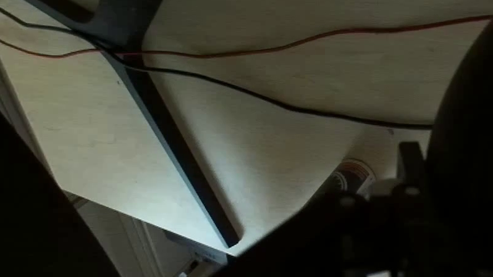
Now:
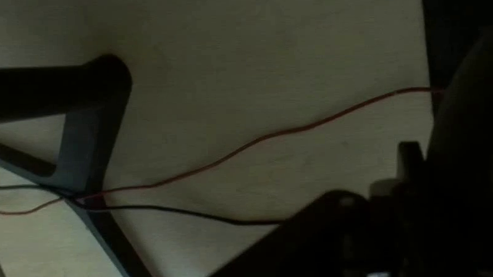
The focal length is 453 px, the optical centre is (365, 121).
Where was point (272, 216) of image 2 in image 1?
[330, 108]
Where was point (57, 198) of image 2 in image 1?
[92, 47]
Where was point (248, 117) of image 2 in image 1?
[326, 3]
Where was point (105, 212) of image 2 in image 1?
[144, 72]
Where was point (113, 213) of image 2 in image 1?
[152, 74]
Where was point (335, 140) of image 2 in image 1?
[420, 46]
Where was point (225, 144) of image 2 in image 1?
[293, 27]
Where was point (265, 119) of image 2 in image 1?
[345, 9]
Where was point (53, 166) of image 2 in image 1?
[90, 13]
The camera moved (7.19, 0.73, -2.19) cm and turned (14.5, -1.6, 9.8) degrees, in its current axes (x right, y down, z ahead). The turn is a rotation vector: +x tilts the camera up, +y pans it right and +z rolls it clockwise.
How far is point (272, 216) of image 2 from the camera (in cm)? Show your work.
Same point in image 1: (330, 108)
Lens distortion: small
Without the rotation = (330, 108) rotated by (-14.5, 1.6, -9.8) degrees = (350, 229)
Shift in x = 350 - 272 = 78 px
Pixels from centre = 350 - 365 = -15 px
Depth = (focal length · move right - pixels from centre · move ahead) / shift = (453 · 7.19 - (-15) · (-2.19)) / 78 = (3257.07 - 32.85) / 78 = 3224.22 / 78 = 41.3 cm
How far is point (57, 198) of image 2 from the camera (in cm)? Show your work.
Same point in image 1: (92, 47)
Lens distortion: small
Without the rotation = (92, 47) rotated by (-14.5, 1.6, -9.8) degrees = (109, 208)
Shift in x = 109 - 57 = 52 px
Pixels from centre = 109 - 365 = -256 px
Depth = (focal length · move right - pixels from centre · move ahead) / shift = (453 · 7.19 - (-256) · (-2.19)) / 52 = (3257.07 - 560.64) / 52 = 2696.43 / 52 = 51.9 cm
